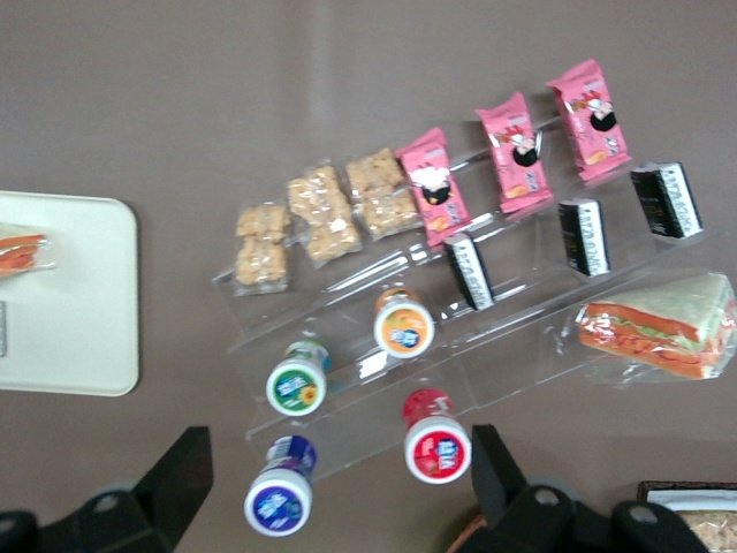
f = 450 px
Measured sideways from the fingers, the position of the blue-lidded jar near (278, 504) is 7 cm to the left.
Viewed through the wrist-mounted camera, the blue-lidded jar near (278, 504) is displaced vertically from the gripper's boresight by 17 cm down.
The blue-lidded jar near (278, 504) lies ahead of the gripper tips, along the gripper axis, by 20 cm.
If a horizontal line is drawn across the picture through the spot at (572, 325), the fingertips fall below it.
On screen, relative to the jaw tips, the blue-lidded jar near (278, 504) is lower.
